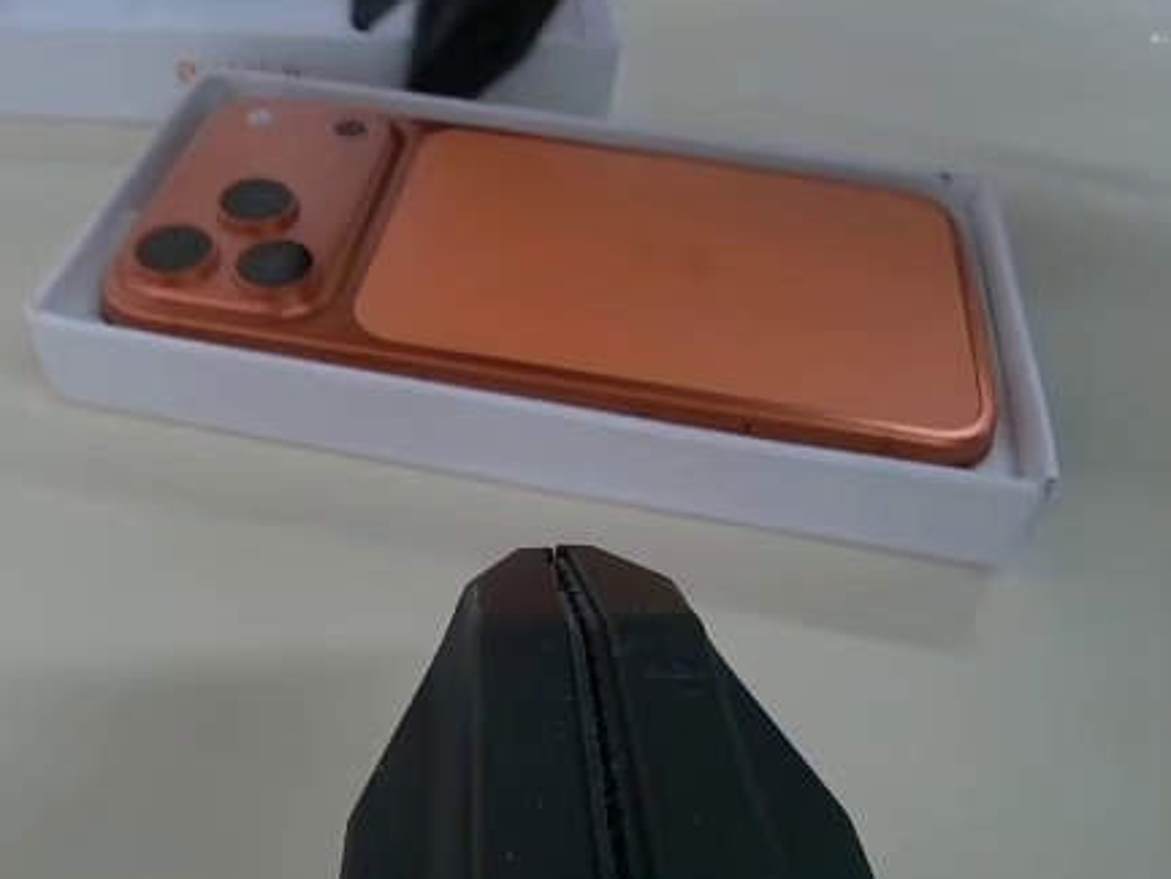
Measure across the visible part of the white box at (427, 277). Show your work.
Physical size ≈ 17.9 cm
Endpoints: (93, 221), (1039, 382)
Size in the image = √((1039 - 93)² + (382 - 221)²) = 960 px
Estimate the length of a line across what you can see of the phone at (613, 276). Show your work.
Physical size ≈ 15.8 cm
Endpoints: (150, 199), (987, 338)
Size in the image = √((987 - 150)² + (338 - 199)²) = 848 px
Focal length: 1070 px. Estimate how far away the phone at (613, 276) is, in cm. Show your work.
Distance from the camera = focal length · physical size / size in the image = 1070 · 15.8 / 848 = 19.9 cm
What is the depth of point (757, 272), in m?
0.201
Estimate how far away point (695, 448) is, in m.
0.177
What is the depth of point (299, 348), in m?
0.185
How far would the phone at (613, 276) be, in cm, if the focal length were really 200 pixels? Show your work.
Distance from the camera = focal length · physical size / size in the image = 200 · 15.8 / 848 = 3.7 cm
